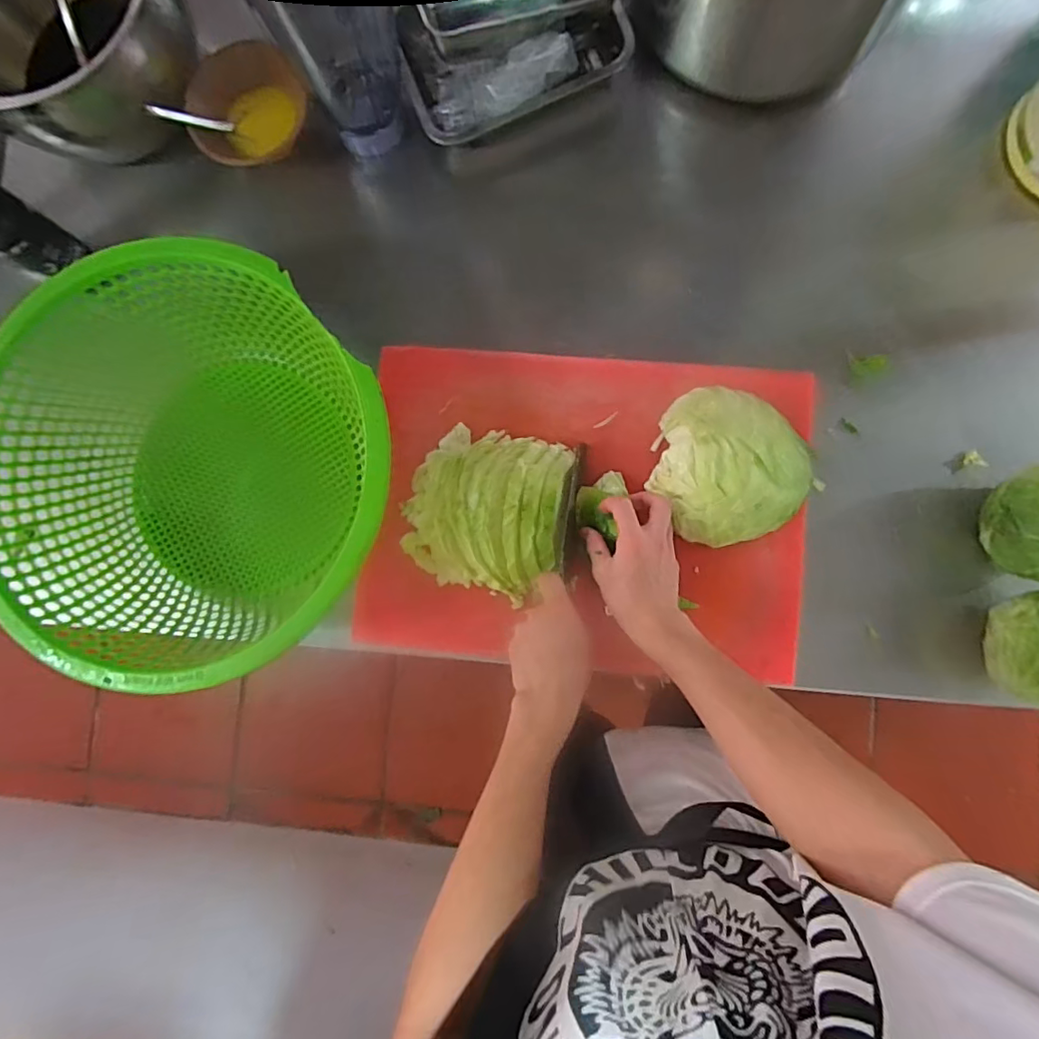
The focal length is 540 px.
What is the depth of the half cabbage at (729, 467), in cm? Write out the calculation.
Edge pixels: (644, 484), (813, 484)
Physical span ≈ 17.4 cm
Span in pixels = 813 − 644 = 169 px
Distance = focal length × physical span ÷ span in pixels = 540 × 17.4 ÷ 169 = 55.6 cm
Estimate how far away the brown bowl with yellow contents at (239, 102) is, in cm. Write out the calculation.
Edge pixels: (248, 40), (248, 167)
Physical span ≈ 15.5 cm
Span in pixels = 167 − 40 = 127 px
Distance = focal length × physical span ÷ span in pixels = 540 × 15.5 ÷ 127 = 65.9 cm
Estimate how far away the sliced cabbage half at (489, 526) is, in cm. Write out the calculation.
Edge pixels: (500, 431), (469, 587)
Physical span ≈ 17.3 cm
Span in pixels = √((500 − 469)² + (587 − 431)²) = 159 px
Distance = focal length × physical span ÷ span in pixels = 540 × 17.3 ÷ 159 = 58.8 cm
